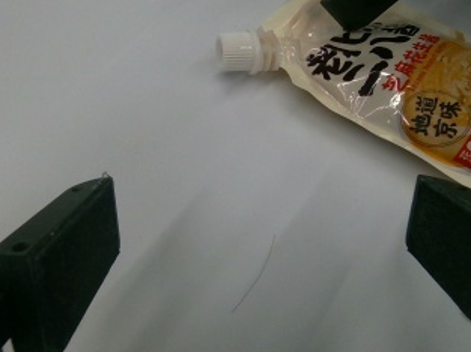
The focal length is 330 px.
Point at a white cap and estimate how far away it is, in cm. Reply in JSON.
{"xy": [240, 50], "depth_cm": 14.9}
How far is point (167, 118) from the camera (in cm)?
15.0
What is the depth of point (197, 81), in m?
0.161
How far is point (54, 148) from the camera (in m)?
0.144
